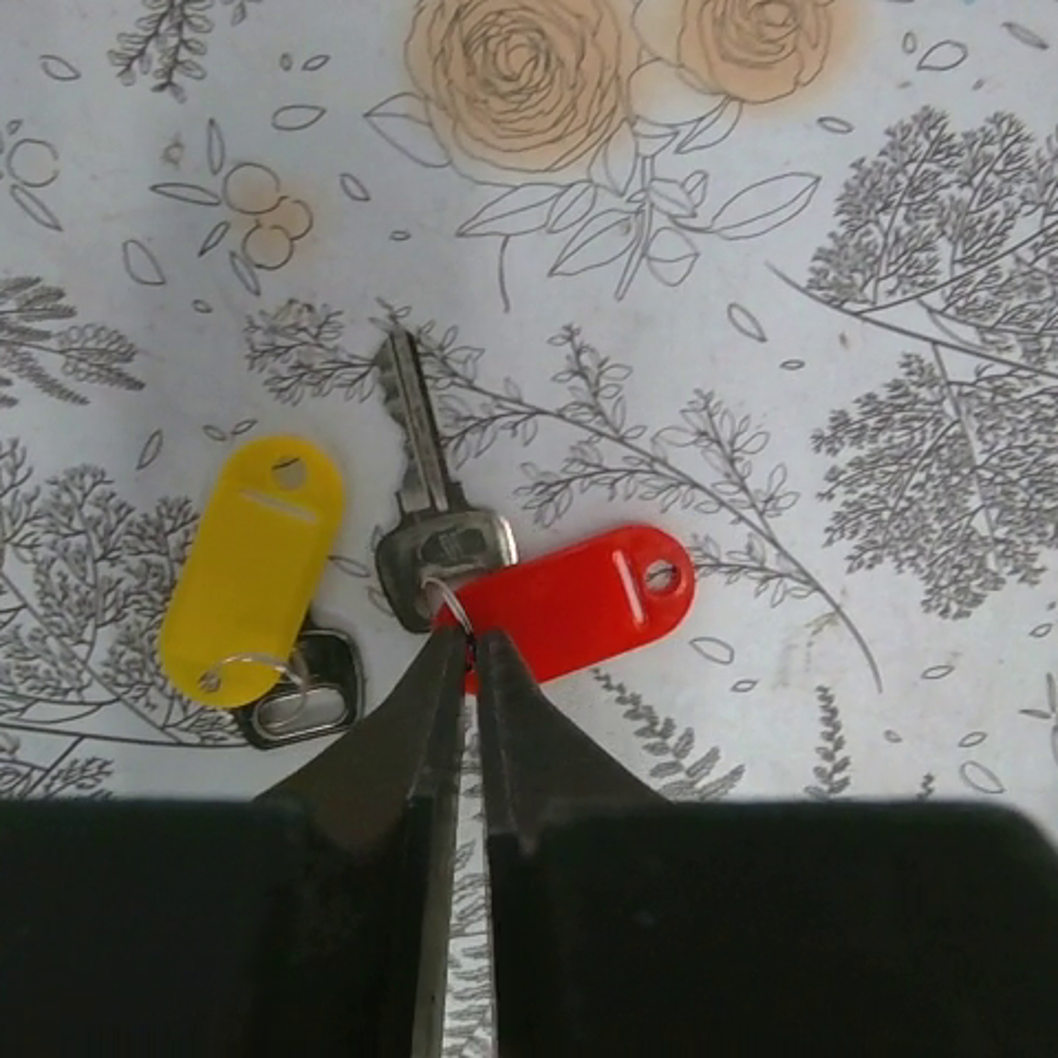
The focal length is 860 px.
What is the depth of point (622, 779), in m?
0.086
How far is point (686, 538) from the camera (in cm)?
15.4
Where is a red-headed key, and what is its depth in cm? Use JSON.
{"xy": [583, 605], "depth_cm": 14.9}
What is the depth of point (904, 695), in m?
0.160
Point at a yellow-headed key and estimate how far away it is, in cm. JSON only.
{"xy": [245, 589], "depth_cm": 14.5}
